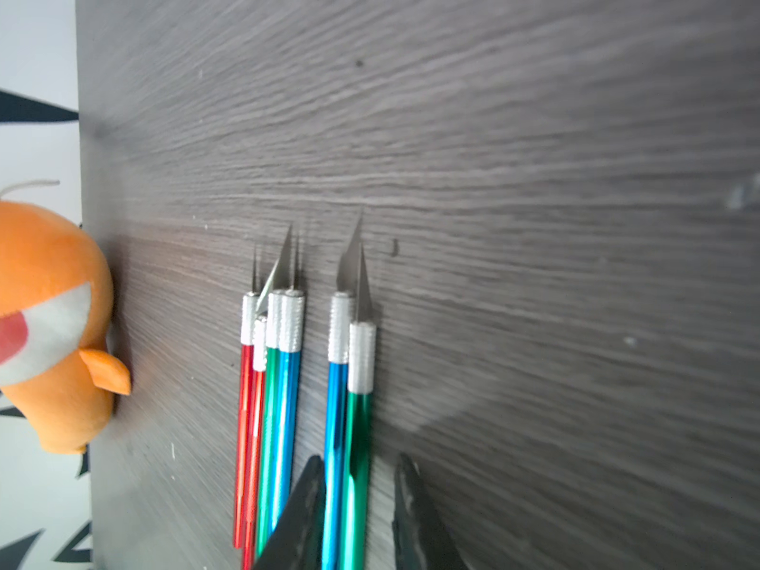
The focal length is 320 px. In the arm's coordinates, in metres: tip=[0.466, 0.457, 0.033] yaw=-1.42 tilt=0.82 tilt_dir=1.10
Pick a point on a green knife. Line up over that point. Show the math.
Green knife: pixel (359, 423)
Going straight down, the gripper lands at: (370, 467)
Offset right in the image ≈ -0.004 m
Offset up in the image ≈ 0.012 m
Image right, in the arm's axes = (cos(yaw), sin(yaw)) = (cos(-1.42), sin(-1.42)) = (0.150, -0.989)
Image up, in the arm's axes = (-sin(yaw), cos(yaw)) = (0.989, 0.150)
Move = offset right × image right + offset up × image up = -0.004 × (0.150, -0.989) + 0.012 × (0.989, 0.150) = (0.011, 0.006) m
New position = tip + move = (0.466, 0.457) + (0.011, 0.006) = (0.477, 0.463) m
Length of the move = √(0.011² + 0.006²) = 0.013 m
Lined up before the move (within 0.02 m)? 0.013 < 0.02, so yes
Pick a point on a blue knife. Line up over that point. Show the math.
Blue knife: pixel (335, 444)
Going straight down, the gripper lands at: (370, 467)
Offset right in the image ≈ -0.011 m
Offset up in the image ≈ 0.005 m
Image right, in the arm's axes = (cos(yaw), sin(yaw)) = (cos(-1.42), sin(-1.42)) = (0.150, -0.989)
Image up, in the arm's axes = (-sin(yaw), cos(yaw)) = (0.989, 0.150)
Move = offset right × image right + offset up × image up = -0.011 × (0.150, -0.989) + 0.005 × (0.989, 0.150) = (0.003, 0.012) m
New position = tip + move = (0.466, 0.457) + (0.003, 0.012) = (0.469, 0.469) m
Length of the move = √(0.003² + 0.012²) = 0.012 m
Lined up before the move (within 0.02 m)? 0.012 < 0.02, so yes
